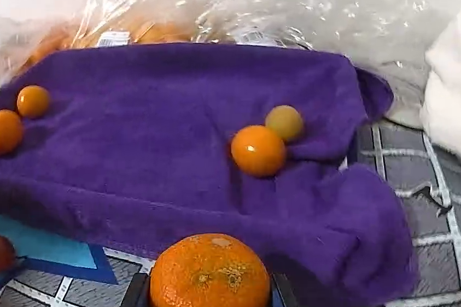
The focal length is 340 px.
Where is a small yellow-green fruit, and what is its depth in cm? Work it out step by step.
Position in the image: (285, 122)
Endpoints: (271, 110), (300, 134)
Size in pixels = √((300 − 271)² + (134 − 110)²) = 38 px
Real size ≈ 2.5 cm
Depth = focal length × real size ÷ size in pixels = 340 × 2.5 ÷ 38 = 22.4 cm
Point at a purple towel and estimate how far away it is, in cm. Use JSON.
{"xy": [159, 164], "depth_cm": 22.7}
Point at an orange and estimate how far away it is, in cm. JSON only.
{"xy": [258, 151], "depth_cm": 19.6}
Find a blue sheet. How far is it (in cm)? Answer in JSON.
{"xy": [50, 249], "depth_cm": 18.9}
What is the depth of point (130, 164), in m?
0.232
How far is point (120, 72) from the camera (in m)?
0.326
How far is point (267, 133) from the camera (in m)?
0.199
